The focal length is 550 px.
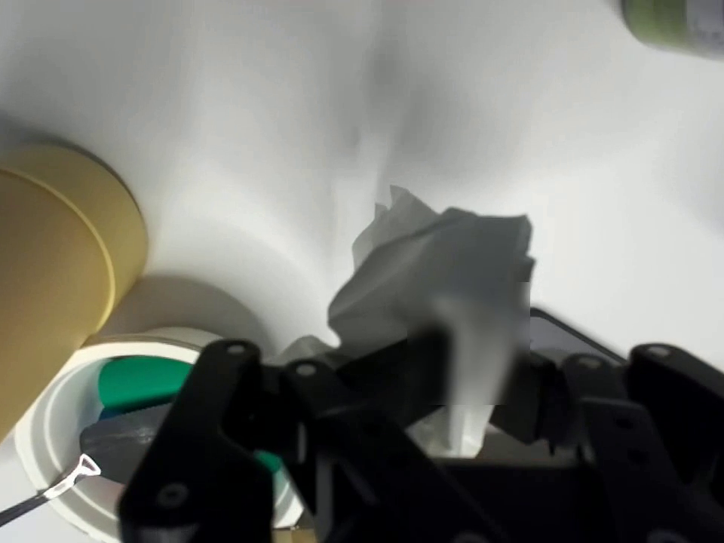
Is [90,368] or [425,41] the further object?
[90,368]

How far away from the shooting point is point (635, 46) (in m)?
0.252

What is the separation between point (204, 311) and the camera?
311 millimetres

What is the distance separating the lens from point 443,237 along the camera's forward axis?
15.9cm

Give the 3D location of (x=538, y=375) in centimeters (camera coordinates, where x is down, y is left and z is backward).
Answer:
(2.6, -4.4, -14.2)

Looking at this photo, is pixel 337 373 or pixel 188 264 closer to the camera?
pixel 337 373

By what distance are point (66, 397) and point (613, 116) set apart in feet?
1.015

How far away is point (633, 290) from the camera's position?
307 mm

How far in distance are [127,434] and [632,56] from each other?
0.308 meters

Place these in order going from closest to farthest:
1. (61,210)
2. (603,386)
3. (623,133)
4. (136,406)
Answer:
(603,386) → (61,210) → (623,133) → (136,406)

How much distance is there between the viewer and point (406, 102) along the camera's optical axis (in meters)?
0.261

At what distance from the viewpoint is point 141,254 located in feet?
0.929

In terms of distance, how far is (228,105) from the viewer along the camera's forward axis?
260mm

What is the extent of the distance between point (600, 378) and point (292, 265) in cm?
19.9

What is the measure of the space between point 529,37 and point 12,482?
1.395ft

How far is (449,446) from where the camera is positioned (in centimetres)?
14.9

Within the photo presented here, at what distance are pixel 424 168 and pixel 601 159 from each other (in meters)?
0.084

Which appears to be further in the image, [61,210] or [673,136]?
[673,136]

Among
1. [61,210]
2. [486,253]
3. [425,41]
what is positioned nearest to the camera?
[486,253]

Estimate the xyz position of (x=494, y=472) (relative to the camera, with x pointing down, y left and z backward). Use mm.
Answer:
(33, -22, -93)

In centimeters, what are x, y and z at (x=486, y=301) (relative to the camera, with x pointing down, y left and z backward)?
(0.8, -3.2, -14.6)

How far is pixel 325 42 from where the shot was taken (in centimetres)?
24.8

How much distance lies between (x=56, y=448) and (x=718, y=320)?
1.212 feet
